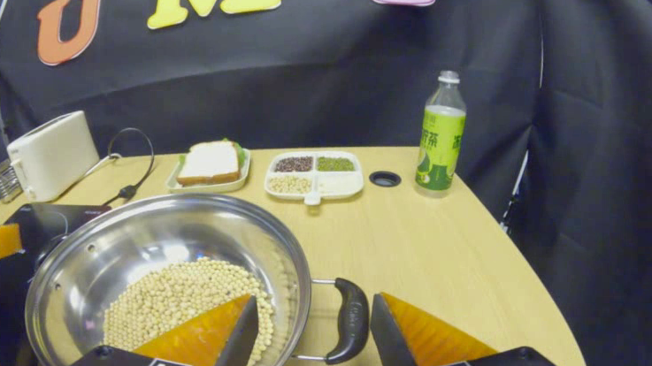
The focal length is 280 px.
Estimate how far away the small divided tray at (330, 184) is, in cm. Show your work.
Actual size ≈ 16.2 cm
Opposite edges: (264, 177), (364, 177)
Apparent size = 364 - 264 = 100 px
Depth = focal length * actual size / apparent size = 280 * 16.2 / 100 = 45.4 cm
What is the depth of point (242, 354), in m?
0.10
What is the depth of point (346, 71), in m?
0.63
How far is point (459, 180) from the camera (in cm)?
46.2
